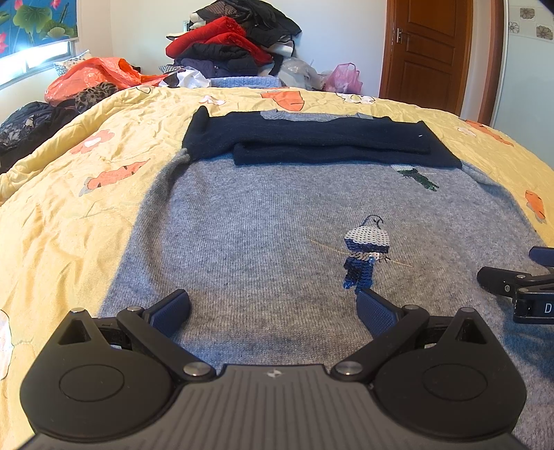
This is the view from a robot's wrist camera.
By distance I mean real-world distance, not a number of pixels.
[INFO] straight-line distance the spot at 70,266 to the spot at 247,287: 5.5 inches
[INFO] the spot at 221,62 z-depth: 51.3 inches
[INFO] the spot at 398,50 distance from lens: 63.9 inches
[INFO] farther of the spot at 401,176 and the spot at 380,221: The spot at 401,176
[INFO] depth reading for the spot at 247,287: 5.9 inches
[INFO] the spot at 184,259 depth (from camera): 6.6 inches
